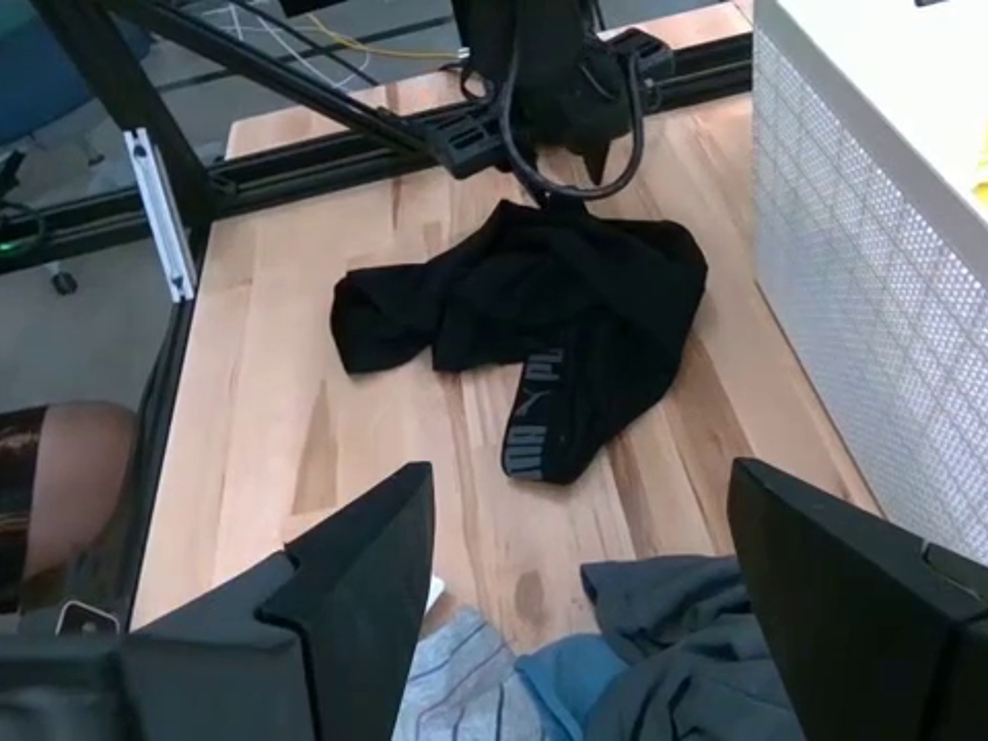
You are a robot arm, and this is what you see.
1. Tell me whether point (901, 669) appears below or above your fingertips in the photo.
below
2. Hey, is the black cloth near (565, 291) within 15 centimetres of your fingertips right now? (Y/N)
N
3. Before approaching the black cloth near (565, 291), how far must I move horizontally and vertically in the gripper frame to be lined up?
right 1.3 centimetres / down 5.7 centimetres
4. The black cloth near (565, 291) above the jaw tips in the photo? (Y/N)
Y
